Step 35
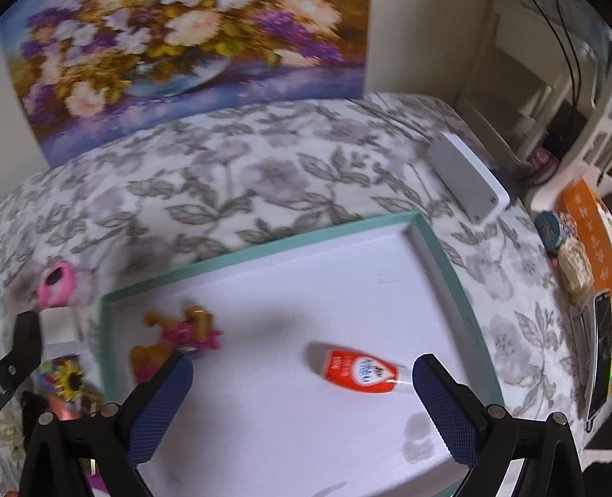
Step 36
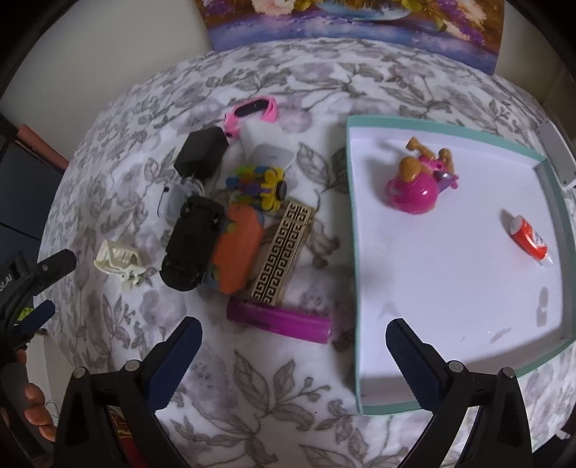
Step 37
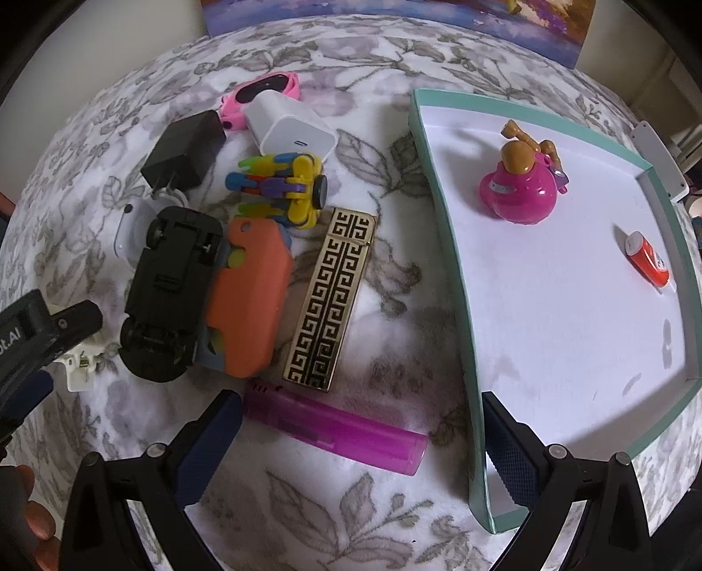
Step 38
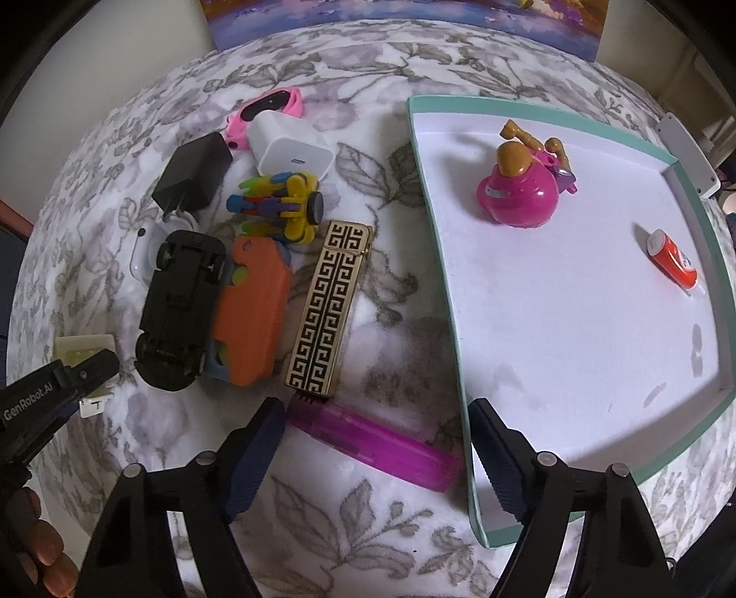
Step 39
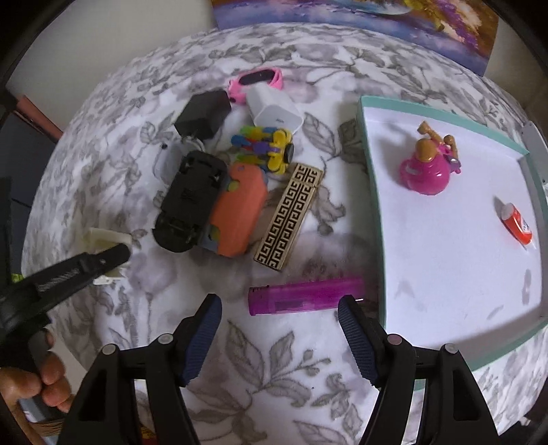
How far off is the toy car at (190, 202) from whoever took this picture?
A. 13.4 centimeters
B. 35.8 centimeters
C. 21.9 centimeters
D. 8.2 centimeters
A.

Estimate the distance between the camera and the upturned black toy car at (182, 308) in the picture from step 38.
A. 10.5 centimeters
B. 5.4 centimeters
A.

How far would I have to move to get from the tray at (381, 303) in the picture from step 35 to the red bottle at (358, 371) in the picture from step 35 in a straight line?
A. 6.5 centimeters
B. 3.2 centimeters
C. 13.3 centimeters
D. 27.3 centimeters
A.

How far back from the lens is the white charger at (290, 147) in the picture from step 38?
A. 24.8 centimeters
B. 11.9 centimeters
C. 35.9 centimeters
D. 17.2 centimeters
B.

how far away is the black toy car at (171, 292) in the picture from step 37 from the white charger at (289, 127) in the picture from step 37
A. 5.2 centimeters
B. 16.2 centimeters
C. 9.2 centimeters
C.

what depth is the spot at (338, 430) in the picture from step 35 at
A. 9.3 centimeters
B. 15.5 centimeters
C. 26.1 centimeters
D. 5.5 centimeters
B.

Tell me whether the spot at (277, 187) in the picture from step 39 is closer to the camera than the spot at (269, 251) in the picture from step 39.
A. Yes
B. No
B.

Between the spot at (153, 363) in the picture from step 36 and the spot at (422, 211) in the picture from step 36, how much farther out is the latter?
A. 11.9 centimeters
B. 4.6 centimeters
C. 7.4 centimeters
C.

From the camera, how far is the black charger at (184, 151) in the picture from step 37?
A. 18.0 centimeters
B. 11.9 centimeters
B.

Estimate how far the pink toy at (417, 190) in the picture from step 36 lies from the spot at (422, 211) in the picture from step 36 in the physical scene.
1.7 centimeters

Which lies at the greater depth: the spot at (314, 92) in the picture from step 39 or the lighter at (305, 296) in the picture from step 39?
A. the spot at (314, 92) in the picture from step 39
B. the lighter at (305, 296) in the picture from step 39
A.

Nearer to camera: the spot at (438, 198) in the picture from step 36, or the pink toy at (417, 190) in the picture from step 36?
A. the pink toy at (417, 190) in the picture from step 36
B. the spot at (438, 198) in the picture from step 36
A.

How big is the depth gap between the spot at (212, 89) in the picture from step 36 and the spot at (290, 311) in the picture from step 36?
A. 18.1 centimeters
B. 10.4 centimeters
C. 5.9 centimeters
B.

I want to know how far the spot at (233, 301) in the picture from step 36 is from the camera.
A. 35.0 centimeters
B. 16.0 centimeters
B.

